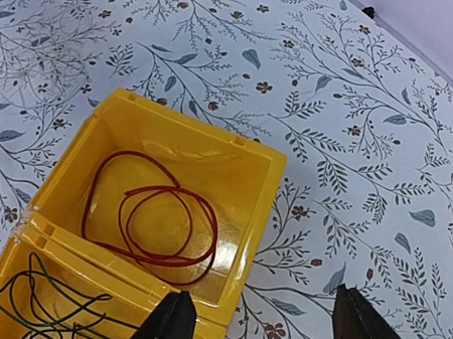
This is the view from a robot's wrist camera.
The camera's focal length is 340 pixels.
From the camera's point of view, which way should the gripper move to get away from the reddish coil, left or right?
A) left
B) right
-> B)
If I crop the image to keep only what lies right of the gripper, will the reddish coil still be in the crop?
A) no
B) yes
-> A)
